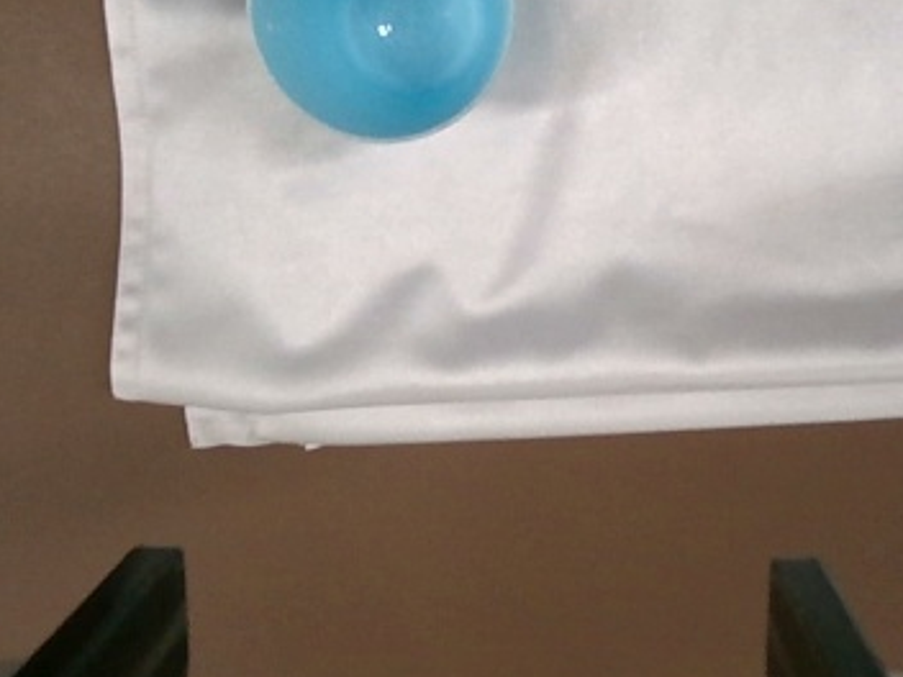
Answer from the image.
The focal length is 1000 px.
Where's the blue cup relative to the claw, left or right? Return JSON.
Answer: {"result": "left"}
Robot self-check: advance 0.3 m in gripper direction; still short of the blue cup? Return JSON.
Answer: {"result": false}
